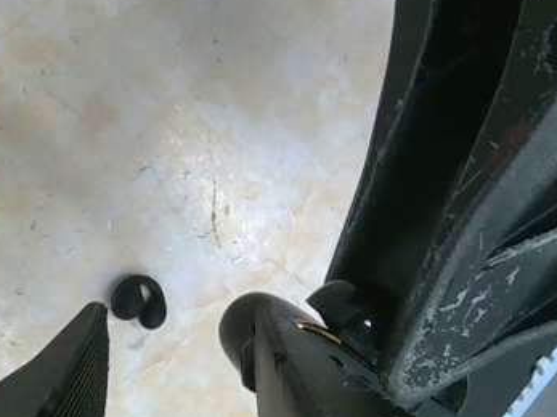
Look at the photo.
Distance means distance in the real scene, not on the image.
What's the distance between the spot at (164, 12) and the spot at (169, 299)? Round it. -> about 0.13 m
What's the distance from my viewpoint to the spot at (119, 151)? Round it. -> about 0.30 m
How far does the spot at (369, 226) lie from the point of view of this shot? Round it. -> about 0.17 m
How far away does the spot at (169, 299) sit from the point where this was shot? Round it. -> about 0.32 m
nearer the camera? the spot at (429, 40) or the spot at (178, 42) -> the spot at (429, 40)
What distance separates the spot at (164, 12) from the camera? Round it. -> about 0.31 m
Find the distance between the spot at (8, 198) and the camera. Round it. -> about 0.28 m
